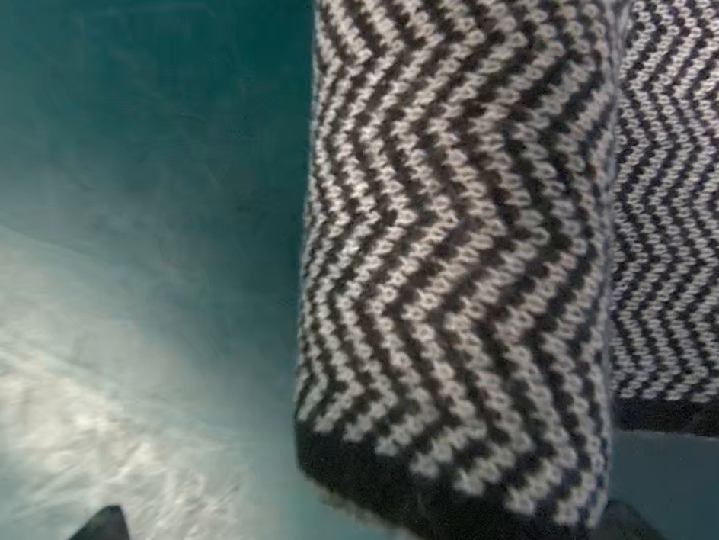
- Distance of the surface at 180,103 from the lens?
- Close to 187 mm.
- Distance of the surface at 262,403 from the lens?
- Close to 197 mm.
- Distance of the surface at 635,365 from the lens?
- Close to 211 mm.
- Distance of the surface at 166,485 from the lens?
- Close to 189 mm.
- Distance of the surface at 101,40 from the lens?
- Close to 181 mm.
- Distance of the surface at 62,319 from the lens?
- Close to 180 mm.
